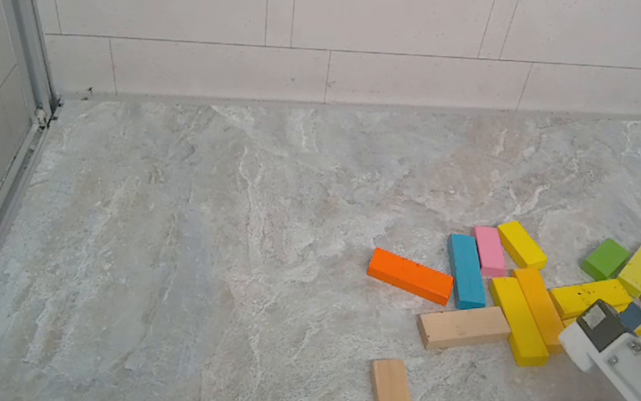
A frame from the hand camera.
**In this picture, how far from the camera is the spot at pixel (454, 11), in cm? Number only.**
72.6

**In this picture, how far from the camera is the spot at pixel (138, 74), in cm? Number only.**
73.9

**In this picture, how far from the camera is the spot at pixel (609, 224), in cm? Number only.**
65.4

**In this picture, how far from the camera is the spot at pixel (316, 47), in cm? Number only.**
74.0

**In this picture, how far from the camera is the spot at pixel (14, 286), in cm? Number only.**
51.8

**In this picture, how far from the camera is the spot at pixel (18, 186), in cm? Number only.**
60.0

